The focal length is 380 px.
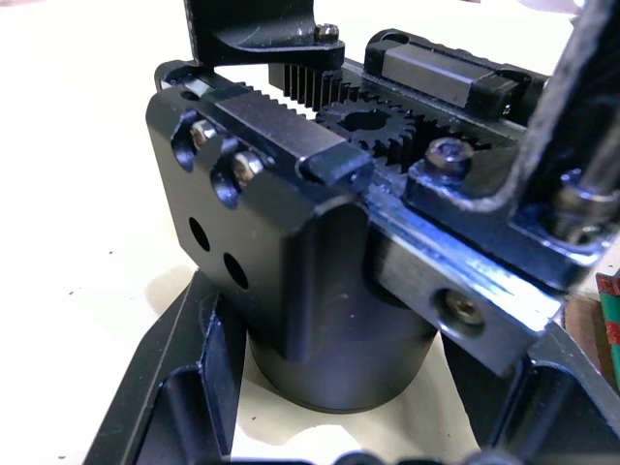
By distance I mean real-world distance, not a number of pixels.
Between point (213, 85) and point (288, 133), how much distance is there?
2.2cm

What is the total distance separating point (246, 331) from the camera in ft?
0.257

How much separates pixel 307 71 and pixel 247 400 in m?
0.074

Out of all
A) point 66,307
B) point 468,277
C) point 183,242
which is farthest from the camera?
point 66,307

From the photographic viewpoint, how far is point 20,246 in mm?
114

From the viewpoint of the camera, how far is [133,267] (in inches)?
4.37

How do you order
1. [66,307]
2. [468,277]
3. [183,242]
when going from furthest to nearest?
[66,307] → [183,242] → [468,277]

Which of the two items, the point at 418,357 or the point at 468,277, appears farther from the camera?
the point at 418,357

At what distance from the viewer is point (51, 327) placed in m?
0.095

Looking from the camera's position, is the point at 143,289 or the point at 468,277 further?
the point at 143,289

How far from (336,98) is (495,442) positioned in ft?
0.230

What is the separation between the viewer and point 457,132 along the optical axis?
0.201 feet

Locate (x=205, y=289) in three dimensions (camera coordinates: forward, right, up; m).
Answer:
(0.070, -0.019, -0.011)

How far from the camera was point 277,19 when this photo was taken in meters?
0.070

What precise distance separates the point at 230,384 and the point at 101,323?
4.7 cm

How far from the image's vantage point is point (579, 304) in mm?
112

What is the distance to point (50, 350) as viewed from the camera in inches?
3.56

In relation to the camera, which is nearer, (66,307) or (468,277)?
(468,277)

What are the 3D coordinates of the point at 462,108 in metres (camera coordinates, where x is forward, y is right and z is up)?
(0.066, 0.026, 0.021)

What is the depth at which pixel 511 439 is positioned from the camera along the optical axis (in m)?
0.064

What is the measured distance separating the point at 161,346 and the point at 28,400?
0.046 m

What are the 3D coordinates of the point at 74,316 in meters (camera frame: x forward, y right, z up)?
(0.098, -0.062, -0.022)
